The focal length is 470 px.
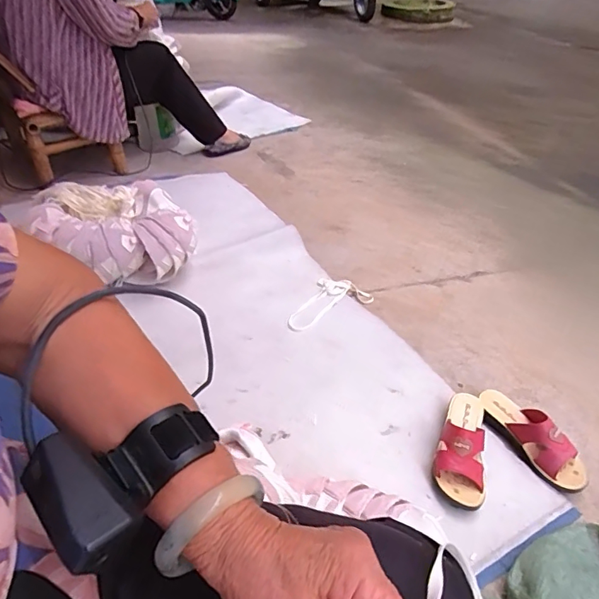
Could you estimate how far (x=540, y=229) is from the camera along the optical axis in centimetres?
153.6

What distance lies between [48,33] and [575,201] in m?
1.852

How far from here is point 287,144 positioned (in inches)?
79.91

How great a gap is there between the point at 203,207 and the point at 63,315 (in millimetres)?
1405

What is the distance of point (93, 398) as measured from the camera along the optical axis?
0.278 metres

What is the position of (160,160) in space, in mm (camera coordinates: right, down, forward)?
(-551, -556, 1936)

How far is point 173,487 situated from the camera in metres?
0.256

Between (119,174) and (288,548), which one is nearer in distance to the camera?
(288,548)

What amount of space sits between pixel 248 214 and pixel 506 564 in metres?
1.205

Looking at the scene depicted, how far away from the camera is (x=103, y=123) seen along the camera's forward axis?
1.596 meters

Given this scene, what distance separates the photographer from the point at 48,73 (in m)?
1.453

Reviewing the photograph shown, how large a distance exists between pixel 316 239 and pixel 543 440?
865 millimetres

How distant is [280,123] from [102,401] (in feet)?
7.010

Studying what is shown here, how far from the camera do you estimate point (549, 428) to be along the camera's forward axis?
2.687 feet

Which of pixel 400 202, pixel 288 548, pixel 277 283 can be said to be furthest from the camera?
pixel 400 202

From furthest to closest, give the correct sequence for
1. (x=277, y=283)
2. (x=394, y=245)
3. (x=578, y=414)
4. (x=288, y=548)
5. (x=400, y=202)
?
(x=400, y=202)
(x=394, y=245)
(x=277, y=283)
(x=578, y=414)
(x=288, y=548)

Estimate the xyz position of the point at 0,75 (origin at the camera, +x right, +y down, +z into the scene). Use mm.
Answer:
(-902, -679, 1503)

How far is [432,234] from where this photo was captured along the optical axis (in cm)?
151.4

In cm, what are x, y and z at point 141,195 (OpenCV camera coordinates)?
(-40.7, -27.1, 126.0)

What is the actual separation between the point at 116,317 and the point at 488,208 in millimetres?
1607

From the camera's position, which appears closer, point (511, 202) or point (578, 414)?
point (578, 414)

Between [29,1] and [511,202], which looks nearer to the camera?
[29,1]

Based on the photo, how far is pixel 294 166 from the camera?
1841 mm
